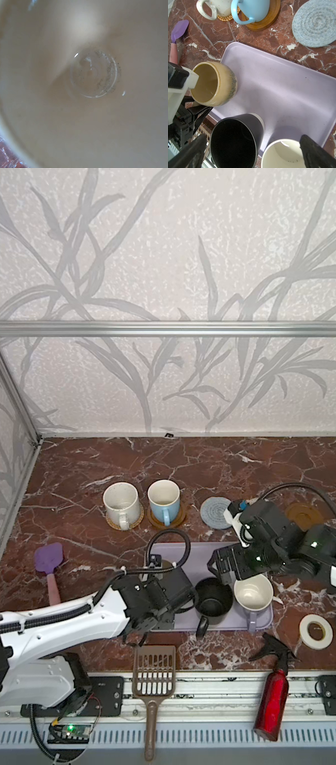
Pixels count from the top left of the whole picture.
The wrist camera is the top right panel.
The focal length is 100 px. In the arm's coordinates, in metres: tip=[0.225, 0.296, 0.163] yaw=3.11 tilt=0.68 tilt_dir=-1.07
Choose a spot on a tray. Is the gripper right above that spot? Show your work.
Tray: at (281, 81)
Where the gripper would land: (273, 112)
Offset right in the image ≈ 0.020 m
Offset up in the image ≈ 0.072 m
Image right, in the arm's axes = (cos(yaw), sin(yaw)) = (cos(3.11), sin(3.11)) = (-1.000, 0.032)
Image up, in the arm's axes = (-sin(yaw), cos(yaw)) = (-0.032, -1.000)
Move = offset right × image right + offset up × image up = 0.020 × (-1.000, 0.032) + 0.072 × (-0.032, -1.000) = (-0.022, -0.071) m
Target = tip + move = (0.225, 0.296) + (-0.022, -0.071) = (0.203, 0.225) m
Length of the move = √((-0.022)² + (-0.071)²) = 0.074 m
Lined up (within 0.02 m)? 0.074 ≥ 0.02, so no
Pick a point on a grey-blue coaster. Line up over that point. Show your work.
Grey-blue coaster: at (319, 23)
Where the gripper would land: (273, 112)
Offset right in the image ≈ 0.106 m
Offset up in the image ≈ 0.189 m
Image right, in the arm's axes = (cos(yaw), sin(yaw)) = (cos(3.11), sin(3.11)) = (-1.000, 0.032)
Image up, in the arm's axes = (-sin(yaw), cos(yaw)) = (-0.032, -1.000)
Move = offset right × image right + offset up × image up = 0.106 × (-1.000, 0.032) + 0.189 × (-0.032, -1.000) = (-0.112, -0.186) m
Target = tip + move = (0.225, 0.296) + (-0.112, -0.186) = (0.113, 0.110) m
Length of the move = √((-0.112)² + (-0.186)²) = 0.217 m
Lined up before the move (within 0.02 m)? 0.217 ≥ 0.02, so no
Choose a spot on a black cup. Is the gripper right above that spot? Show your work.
Black cup: at (236, 138)
Where the gripper would land: (273, 112)
Offset right in the image ≈ -0.084 m
Offset up in the image ≈ -0.056 m
Image right, in the arm's axes = (cos(yaw), sin(yaw)) = (cos(3.11), sin(3.11)) = (-1.000, 0.032)
Image up, in the arm's axes = (-sin(yaw), cos(yaw)) = (-0.032, -1.000)
Move = offset right × image right + offset up × image up = -0.084 × (-1.000, 0.032) + (-0.056) × (-0.032, -1.000) = (0.086, 0.053) m
Target = tip + move = (0.225, 0.296) + (0.086, 0.053) = (0.311, 0.349) m
Length of the move = √(0.086² + 0.053²) = 0.101 m
Lined up (within 0.02 m)? 0.101 ≥ 0.02, so no
